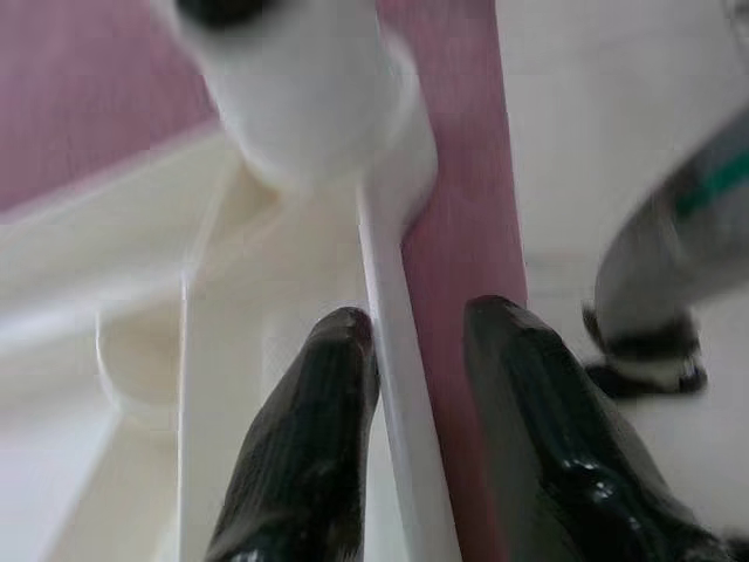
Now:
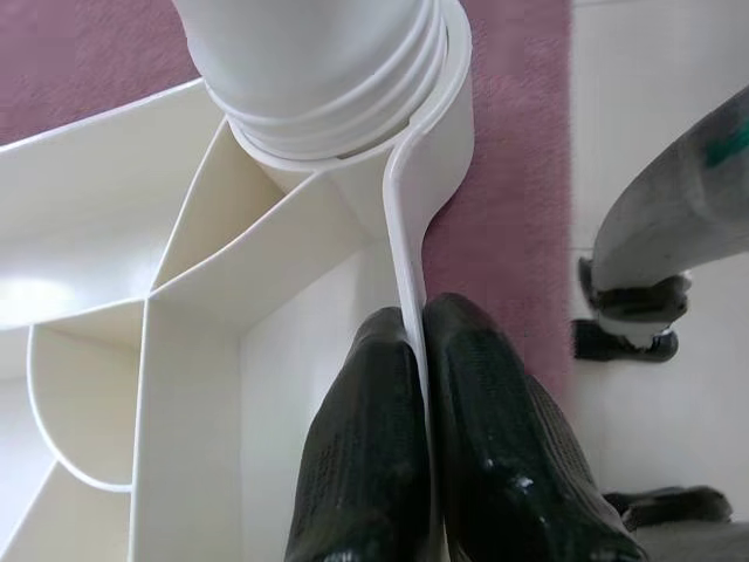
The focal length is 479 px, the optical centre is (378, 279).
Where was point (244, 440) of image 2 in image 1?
hidden
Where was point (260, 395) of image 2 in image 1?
hidden
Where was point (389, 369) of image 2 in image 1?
on the gripper
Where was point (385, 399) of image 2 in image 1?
on the gripper
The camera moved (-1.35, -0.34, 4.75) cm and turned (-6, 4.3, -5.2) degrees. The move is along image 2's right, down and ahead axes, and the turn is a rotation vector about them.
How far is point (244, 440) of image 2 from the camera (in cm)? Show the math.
In image 1: hidden, so can't triangulate
Estimated depth ≈ 13.9 cm
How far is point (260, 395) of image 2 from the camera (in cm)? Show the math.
In image 1: hidden, so can't triangulate
Estimated depth ≈ 14.3 cm
